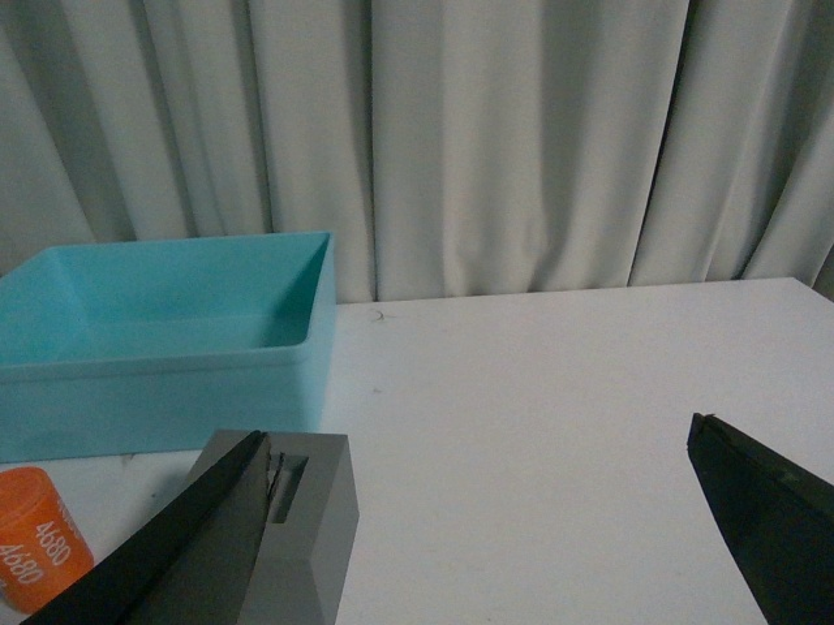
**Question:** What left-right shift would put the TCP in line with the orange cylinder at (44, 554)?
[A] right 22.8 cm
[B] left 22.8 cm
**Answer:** [B]

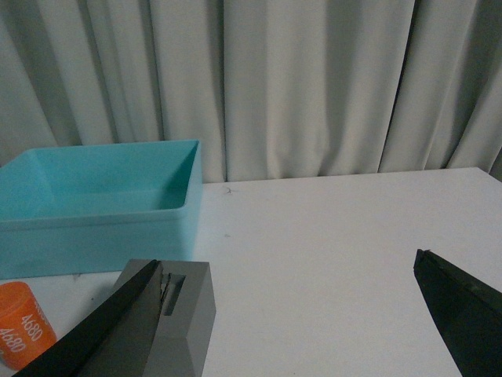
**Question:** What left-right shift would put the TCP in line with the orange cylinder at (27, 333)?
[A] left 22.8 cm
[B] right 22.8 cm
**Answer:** [A]

